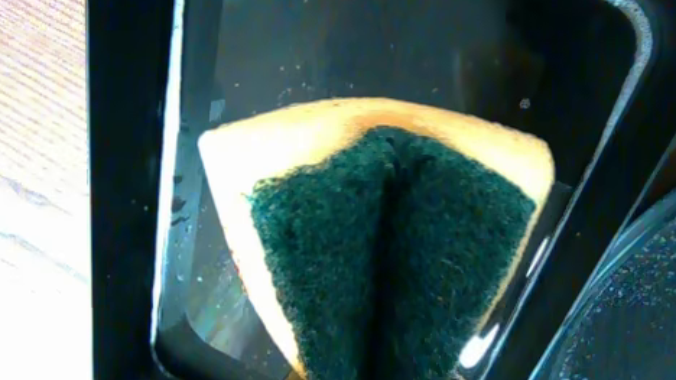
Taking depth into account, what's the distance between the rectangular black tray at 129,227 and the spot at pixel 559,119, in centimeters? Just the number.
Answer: 20.4
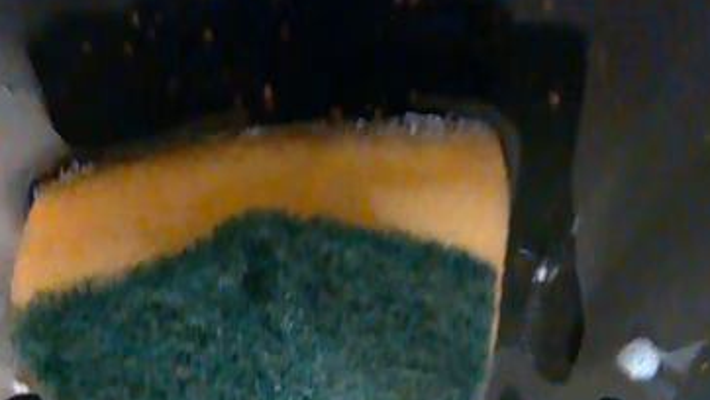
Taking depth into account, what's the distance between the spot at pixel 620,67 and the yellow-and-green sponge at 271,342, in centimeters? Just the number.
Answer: 5.3
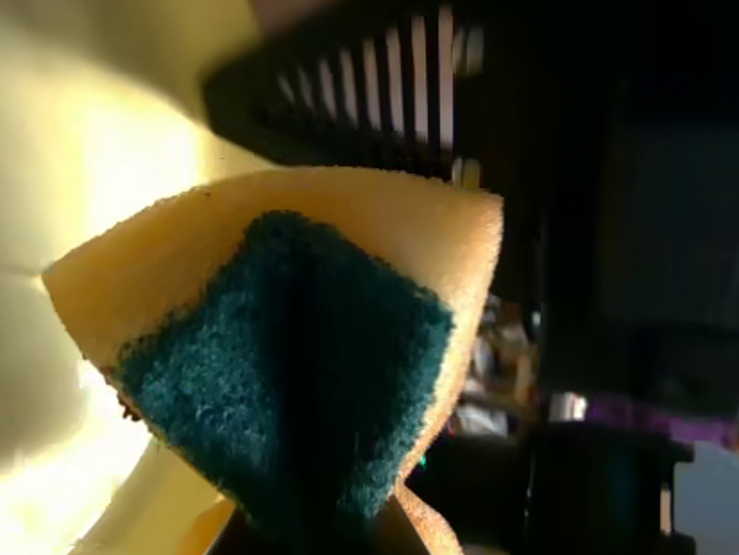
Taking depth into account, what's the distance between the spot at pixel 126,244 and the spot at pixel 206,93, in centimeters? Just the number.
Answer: 6.0
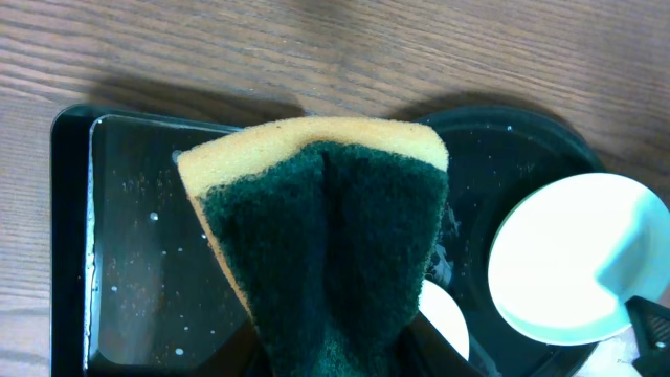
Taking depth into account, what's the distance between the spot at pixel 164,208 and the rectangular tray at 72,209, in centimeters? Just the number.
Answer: 6.8
